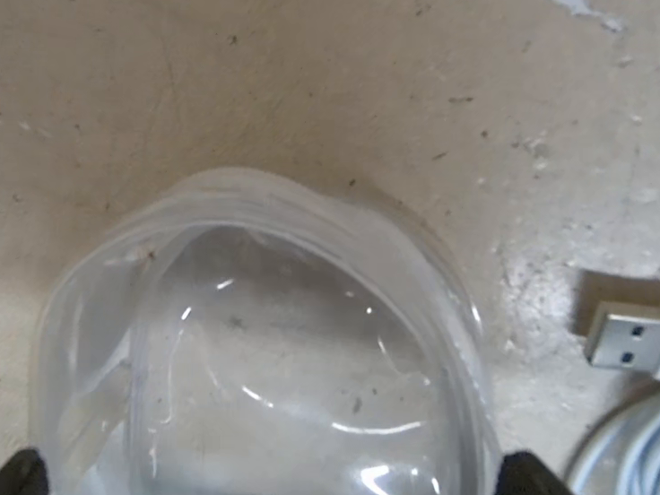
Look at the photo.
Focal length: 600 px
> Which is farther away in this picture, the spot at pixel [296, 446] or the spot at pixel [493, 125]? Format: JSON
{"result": "spot at pixel [296, 446]"}
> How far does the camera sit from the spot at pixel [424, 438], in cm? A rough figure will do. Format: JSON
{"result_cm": 14}
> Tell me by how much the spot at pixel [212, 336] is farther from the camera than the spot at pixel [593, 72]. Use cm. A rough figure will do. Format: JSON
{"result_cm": 2}
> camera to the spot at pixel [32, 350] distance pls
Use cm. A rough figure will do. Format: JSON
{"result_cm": 14}
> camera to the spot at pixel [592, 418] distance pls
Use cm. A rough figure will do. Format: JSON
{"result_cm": 14}
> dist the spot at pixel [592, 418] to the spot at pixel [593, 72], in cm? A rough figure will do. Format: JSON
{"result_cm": 7}
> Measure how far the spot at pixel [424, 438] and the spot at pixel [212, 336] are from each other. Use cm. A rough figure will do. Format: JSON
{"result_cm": 5}
